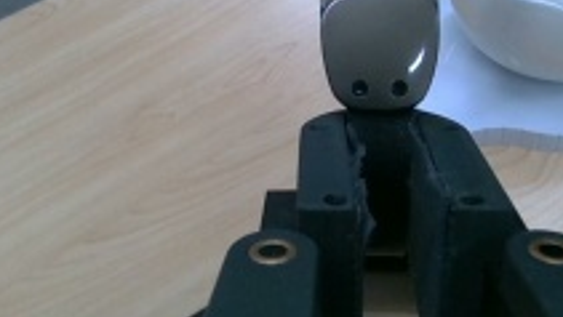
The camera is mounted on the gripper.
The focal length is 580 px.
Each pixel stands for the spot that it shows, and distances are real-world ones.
distance between pixel column 105, row 129 and pixel column 38, row 278 ... 104mm
camera depth of pixel column 492, row 129 ... 324mm
depth at pixel column 513, row 139 ... 326mm
pixel column 185, row 86 camera distance ... 397mm
